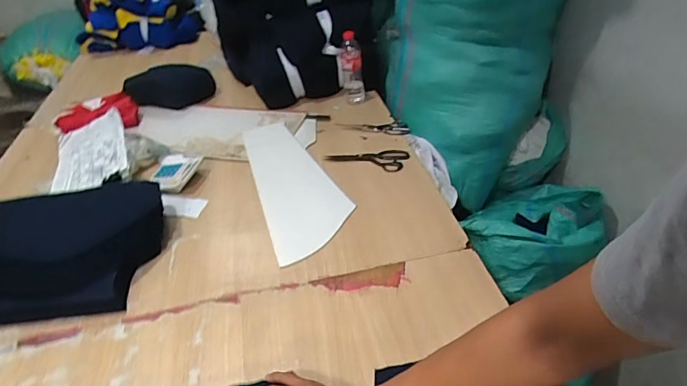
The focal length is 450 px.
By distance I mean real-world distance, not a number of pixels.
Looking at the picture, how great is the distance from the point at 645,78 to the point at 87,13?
86.36 inches

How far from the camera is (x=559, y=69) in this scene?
1.282 metres

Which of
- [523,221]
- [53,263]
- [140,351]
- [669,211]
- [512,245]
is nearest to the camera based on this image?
[669,211]

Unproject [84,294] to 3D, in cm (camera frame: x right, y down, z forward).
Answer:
(-49.9, 19.7, 85.2)

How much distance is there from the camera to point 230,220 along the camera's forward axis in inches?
40.68

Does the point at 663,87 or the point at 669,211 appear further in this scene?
the point at 663,87

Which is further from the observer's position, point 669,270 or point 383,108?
point 383,108

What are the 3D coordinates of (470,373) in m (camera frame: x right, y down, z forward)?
(0.128, 0.183, 0.450)

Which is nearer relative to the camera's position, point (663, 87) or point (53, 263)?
point (53, 263)

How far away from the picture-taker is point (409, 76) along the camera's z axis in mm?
1297

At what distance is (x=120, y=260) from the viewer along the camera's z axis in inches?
35.38

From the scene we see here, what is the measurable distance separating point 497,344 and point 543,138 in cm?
112.0

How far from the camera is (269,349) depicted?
75.2 cm

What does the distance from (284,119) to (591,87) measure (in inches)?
33.25

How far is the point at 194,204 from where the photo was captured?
108.2cm

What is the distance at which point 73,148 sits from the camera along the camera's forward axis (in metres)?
1.259

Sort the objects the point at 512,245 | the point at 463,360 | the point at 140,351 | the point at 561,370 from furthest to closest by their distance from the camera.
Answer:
the point at 512,245, the point at 140,351, the point at 463,360, the point at 561,370

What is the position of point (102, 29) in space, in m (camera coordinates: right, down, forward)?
(-1.093, -0.741, 2.053)

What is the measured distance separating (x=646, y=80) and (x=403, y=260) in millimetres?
857

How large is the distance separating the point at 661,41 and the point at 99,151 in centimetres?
148.3

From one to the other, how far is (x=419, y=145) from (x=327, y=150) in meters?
0.268

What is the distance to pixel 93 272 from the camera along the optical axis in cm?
87.1

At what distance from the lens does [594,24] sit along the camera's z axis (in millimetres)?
1253
